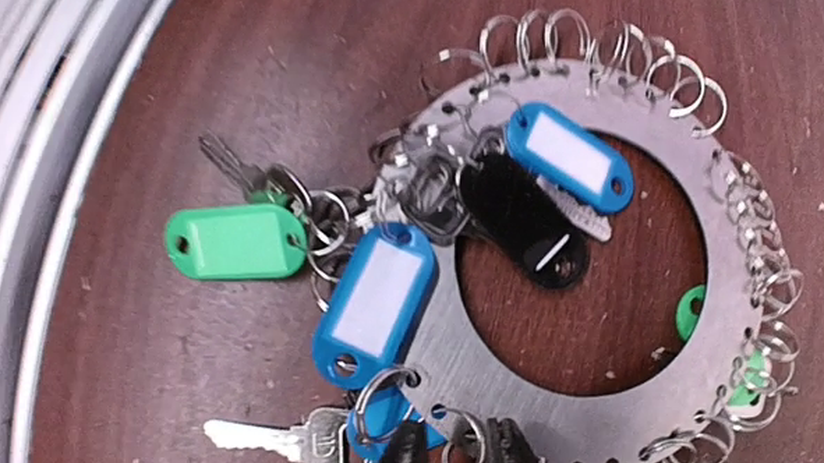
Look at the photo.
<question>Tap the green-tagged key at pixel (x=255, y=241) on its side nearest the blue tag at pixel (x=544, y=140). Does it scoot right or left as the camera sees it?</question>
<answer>left</answer>
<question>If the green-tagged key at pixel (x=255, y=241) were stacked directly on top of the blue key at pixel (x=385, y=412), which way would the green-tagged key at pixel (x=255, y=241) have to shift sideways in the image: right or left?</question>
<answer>right</answer>
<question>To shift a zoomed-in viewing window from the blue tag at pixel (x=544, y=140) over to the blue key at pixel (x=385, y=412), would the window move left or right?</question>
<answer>left</answer>
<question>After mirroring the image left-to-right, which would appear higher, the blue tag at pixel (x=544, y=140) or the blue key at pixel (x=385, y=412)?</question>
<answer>the blue tag</answer>
